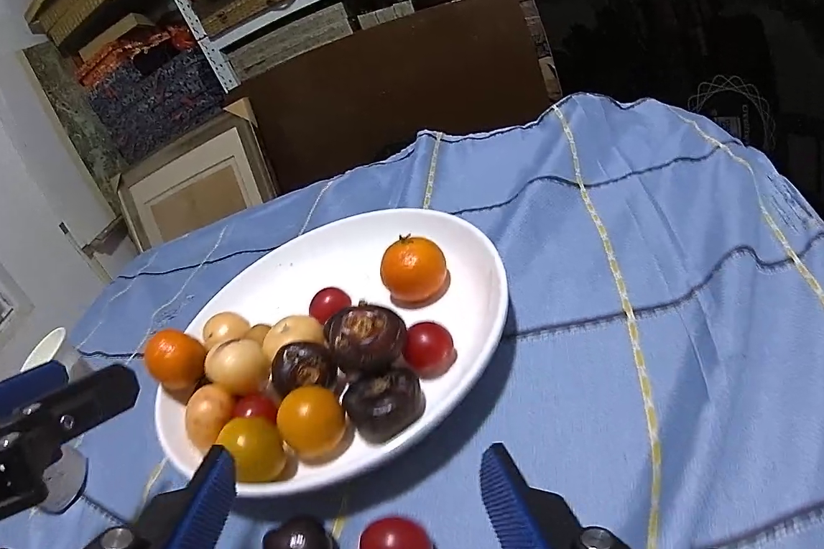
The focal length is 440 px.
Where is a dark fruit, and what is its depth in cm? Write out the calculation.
Pixel: (363, 336)
Endpoints: (325, 338), (404, 338)
Size in pixels = 404 - 325 = 79 px
Real size ≈ 4.3 cm
Depth = focal length × real size / size in pixels = 440 × 4.3 / 79 = 23.9 cm
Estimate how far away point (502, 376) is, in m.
0.240
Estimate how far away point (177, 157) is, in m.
1.287
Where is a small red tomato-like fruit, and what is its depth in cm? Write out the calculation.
Pixel: (430, 352)
Endpoints: (409, 328), (448, 367)
Size in pixels = √((448 - 409)² + (367 - 328)²) = 55 px
Real size ≈ 3.1 cm
Depth = focal length × real size / size in pixels = 440 × 3.1 / 55 = 24.8 cm
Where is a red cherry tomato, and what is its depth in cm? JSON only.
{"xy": [394, 547], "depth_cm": 16.8}
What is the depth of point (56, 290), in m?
1.258
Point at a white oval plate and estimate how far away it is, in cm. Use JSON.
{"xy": [343, 251], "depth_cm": 37.6}
